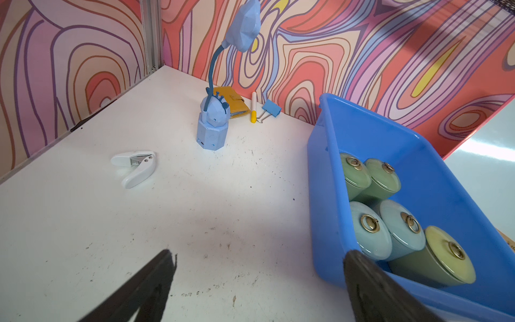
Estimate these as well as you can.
* **the white hole punch at (142, 159) distance (gripper tips):** 11 inches
